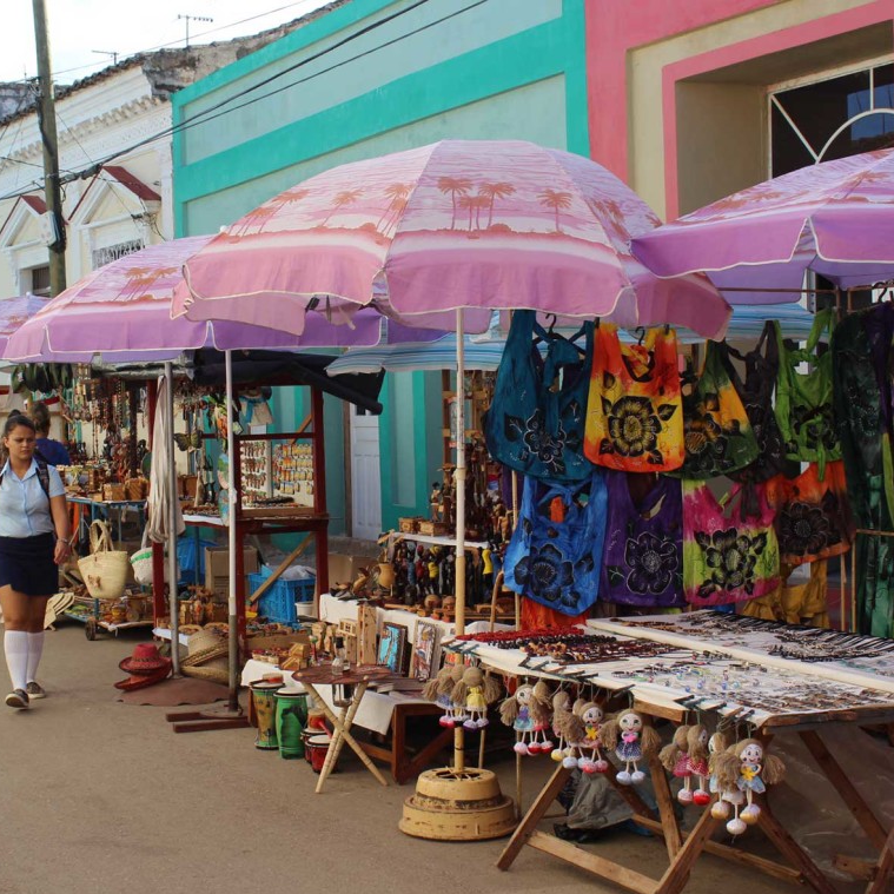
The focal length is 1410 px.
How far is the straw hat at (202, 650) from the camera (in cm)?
885.2
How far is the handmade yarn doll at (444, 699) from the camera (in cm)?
562.1
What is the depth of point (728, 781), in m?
4.316
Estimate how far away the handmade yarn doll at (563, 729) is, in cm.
488.3
